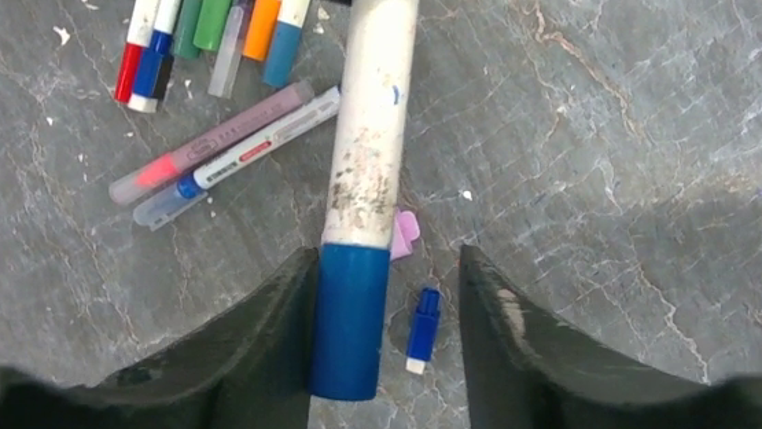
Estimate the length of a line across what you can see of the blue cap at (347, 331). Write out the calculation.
True size ~ 3.0 cm
Opposite edges: (341, 398), (356, 247)
Size in the image = sqrt((356 - 341)**2 + (398 - 247)**2) = 152 px
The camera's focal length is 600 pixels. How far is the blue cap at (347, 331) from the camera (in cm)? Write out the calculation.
Distance = focal length * true size / size in the image = 600 * 3.0 / 152 = 11.8 cm
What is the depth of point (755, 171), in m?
0.26
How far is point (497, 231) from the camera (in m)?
0.28
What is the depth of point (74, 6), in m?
0.31
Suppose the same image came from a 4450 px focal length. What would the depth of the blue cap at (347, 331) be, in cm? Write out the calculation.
Distance = focal length * true size / size in the image = 4450 * 3.0 / 152 = 87.8 cm
